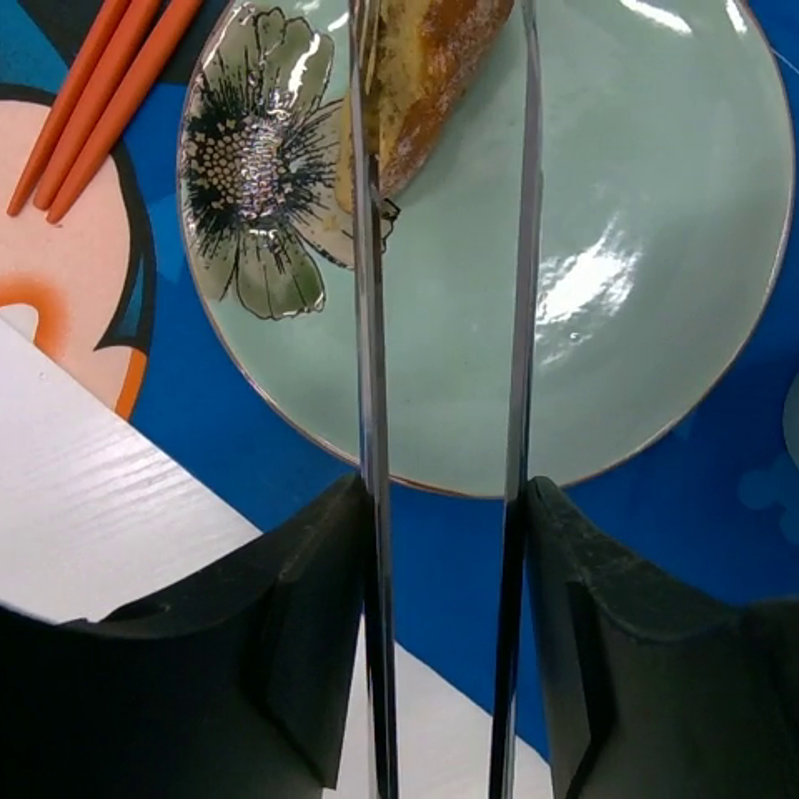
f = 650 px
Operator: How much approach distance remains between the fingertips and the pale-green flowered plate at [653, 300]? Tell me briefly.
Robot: Around 8.5 centimetres forward.
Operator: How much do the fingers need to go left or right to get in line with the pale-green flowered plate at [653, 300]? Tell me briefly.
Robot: Probably 6.7 centimetres to the right.
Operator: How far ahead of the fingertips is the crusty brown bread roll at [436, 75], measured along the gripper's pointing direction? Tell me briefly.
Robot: Roughly 10.9 centimetres ahead of the tips.
